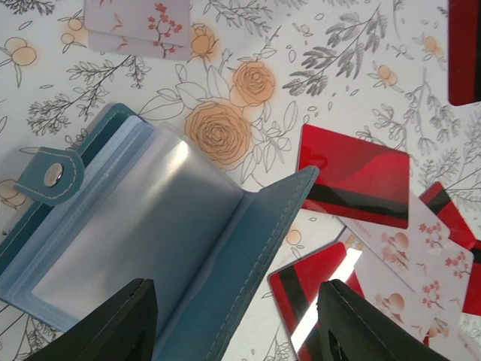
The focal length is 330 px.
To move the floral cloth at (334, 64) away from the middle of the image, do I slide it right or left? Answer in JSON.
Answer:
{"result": "right"}
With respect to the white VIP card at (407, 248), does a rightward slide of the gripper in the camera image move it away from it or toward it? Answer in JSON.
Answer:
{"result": "toward it"}
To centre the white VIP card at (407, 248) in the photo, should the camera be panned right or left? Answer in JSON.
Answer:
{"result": "right"}
